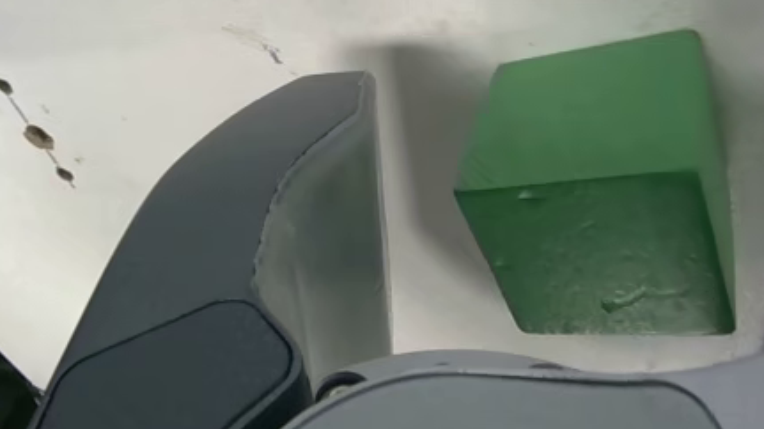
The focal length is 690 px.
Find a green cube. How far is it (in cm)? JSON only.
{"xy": [591, 194], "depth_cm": 11.0}
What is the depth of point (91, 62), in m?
0.193
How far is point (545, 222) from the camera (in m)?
0.117
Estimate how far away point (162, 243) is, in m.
0.085
